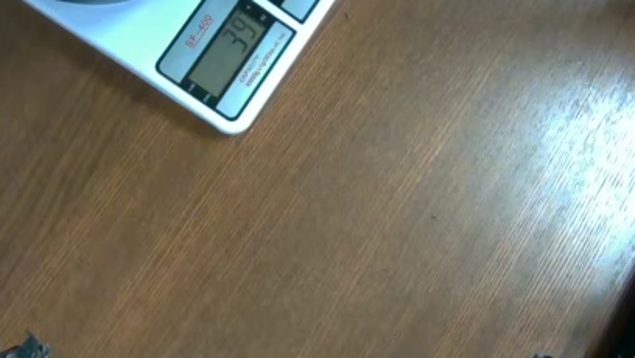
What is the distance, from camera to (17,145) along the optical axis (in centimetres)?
29.3

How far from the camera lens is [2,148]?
0.956 ft

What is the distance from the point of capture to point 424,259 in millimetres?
310

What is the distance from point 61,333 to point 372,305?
18.2 centimetres

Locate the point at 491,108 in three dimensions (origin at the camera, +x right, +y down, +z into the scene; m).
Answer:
(0.110, -0.045, 0.330)

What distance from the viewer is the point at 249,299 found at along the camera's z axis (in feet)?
0.96

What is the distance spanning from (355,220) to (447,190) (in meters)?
0.06

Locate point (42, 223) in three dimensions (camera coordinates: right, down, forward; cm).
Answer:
(-16.2, 2.6, 28.7)

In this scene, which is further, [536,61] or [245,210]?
[536,61]

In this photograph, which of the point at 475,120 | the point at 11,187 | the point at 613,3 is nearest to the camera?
the point at 11,187

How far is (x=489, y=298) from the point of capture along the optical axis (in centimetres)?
31.0

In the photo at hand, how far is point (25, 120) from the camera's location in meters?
0.30

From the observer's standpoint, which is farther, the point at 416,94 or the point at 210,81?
the point at 416,94

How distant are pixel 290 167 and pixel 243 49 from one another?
0.247 ft

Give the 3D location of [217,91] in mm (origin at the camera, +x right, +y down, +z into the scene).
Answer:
(-59, -51, 294)

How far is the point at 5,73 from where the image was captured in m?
0.30

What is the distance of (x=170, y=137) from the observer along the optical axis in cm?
30.4

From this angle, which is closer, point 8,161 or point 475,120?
point 8,161

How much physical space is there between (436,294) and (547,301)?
70mm

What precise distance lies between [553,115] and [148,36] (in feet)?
0.84

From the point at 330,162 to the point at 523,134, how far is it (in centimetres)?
12.6

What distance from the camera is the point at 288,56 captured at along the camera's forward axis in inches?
12.01

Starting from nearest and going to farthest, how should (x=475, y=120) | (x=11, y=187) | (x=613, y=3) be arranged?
(x=11, y=187)
(x=475, y=120)
(x=613, y=3)
